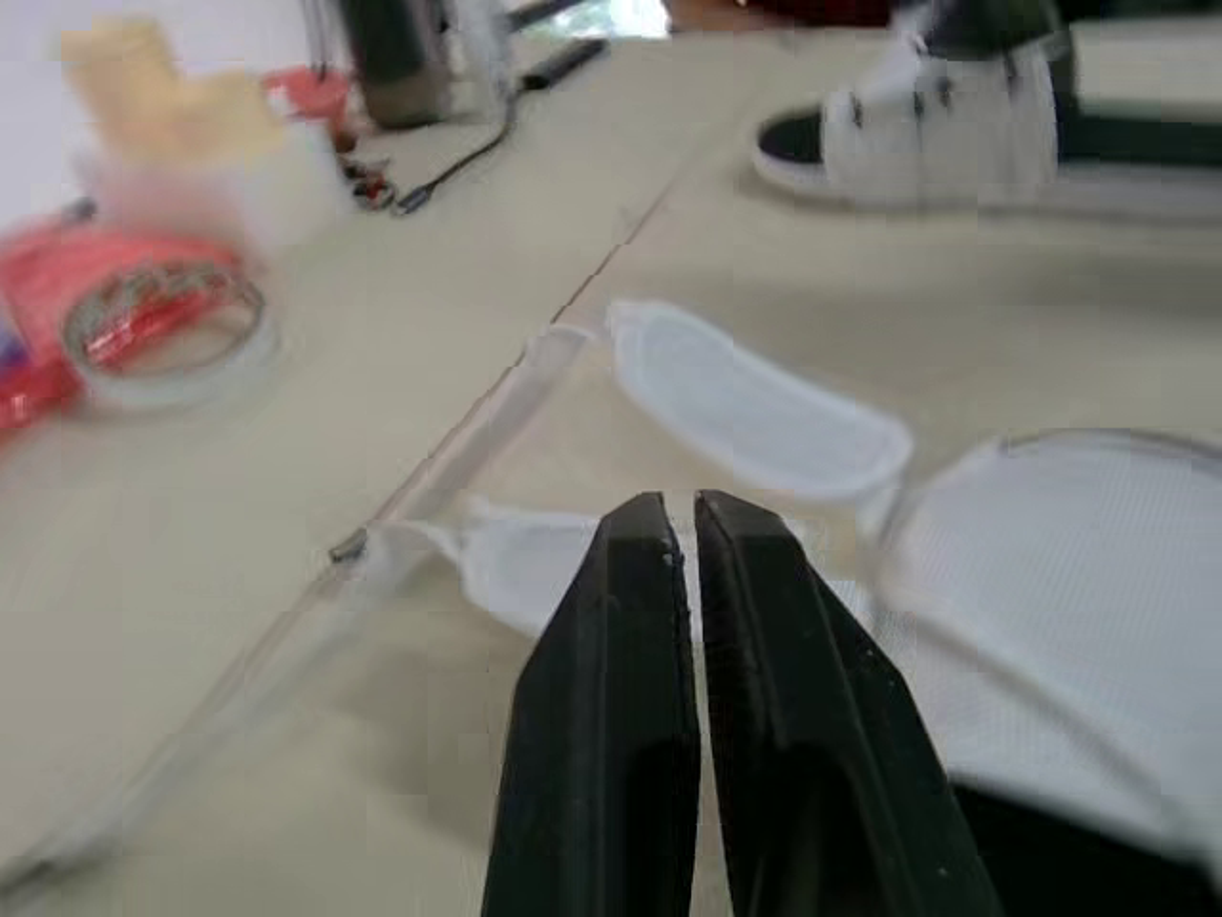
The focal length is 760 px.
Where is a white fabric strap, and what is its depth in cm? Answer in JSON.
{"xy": [930, 132], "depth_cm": 36.0}
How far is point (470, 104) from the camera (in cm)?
56.3
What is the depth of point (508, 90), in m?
0.566
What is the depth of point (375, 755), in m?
0.194
